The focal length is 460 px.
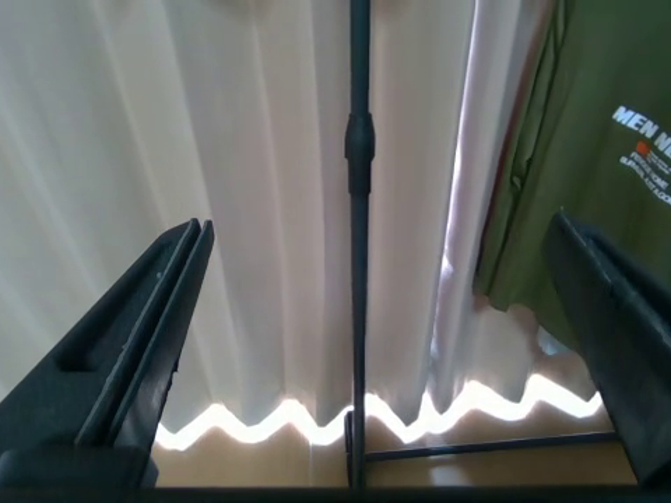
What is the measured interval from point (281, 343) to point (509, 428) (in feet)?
2.00

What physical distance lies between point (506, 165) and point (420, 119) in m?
0.16

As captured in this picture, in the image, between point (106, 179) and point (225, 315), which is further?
point (225, 315)

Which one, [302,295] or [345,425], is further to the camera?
[345,425]

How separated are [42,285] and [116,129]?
0.38m

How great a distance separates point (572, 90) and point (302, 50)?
360 mm

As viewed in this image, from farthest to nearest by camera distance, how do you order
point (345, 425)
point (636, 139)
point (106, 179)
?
1. point (345, 425)
2. point (106, 179)
3. point (636, 139)

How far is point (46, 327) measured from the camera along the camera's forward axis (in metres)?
0.93

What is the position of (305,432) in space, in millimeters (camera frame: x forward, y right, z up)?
(1123, -77, -451)

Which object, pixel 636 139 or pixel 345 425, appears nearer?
pixel 636 139

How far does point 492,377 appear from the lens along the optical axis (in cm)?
109.9

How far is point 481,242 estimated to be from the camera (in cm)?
81.4

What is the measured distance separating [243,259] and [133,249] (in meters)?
0.20

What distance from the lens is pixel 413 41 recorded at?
2.013 feet

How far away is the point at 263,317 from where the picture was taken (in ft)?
3.05

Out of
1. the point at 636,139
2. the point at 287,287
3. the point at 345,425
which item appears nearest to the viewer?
the point at 636,139

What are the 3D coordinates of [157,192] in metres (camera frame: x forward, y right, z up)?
(0.755, -0.299, 0.100)

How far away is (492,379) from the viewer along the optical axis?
43.40 inches

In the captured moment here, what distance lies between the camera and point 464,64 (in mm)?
607

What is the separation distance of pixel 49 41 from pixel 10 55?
5.2 cm

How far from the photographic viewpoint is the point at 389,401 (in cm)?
111.2

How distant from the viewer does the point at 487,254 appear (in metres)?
0.81

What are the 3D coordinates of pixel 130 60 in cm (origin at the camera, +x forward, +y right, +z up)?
(61.7, -28.2, 26.2)
